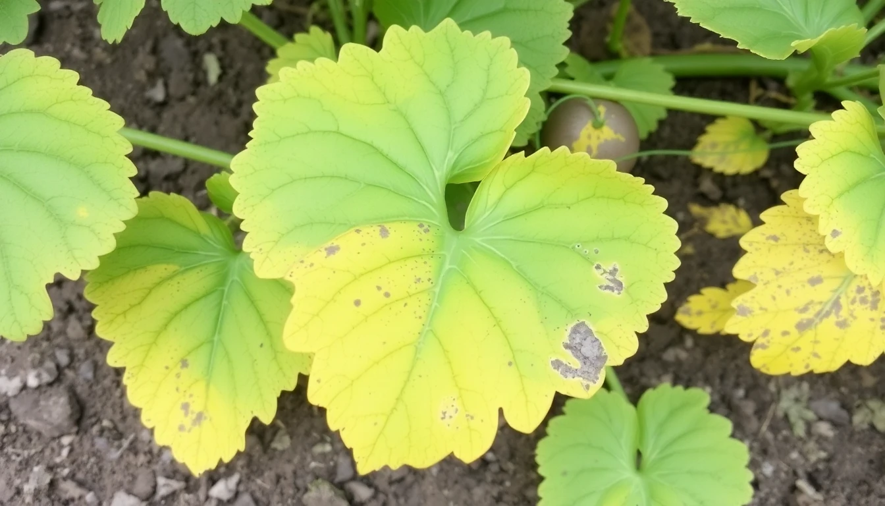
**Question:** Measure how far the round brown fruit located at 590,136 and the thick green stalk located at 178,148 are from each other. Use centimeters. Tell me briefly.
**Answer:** It's about 19.2 cm.

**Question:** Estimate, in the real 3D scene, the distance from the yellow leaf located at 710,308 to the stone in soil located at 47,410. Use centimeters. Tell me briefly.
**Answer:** It comes to 32.1 cm.

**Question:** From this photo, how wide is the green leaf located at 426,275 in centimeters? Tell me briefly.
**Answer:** I'd say 17.2 cm.

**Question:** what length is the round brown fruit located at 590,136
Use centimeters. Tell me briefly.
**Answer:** About 4.5 cm.

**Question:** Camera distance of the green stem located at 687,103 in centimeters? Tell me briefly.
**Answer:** The green stem located at 687,103 sits about 49.5 cm away.

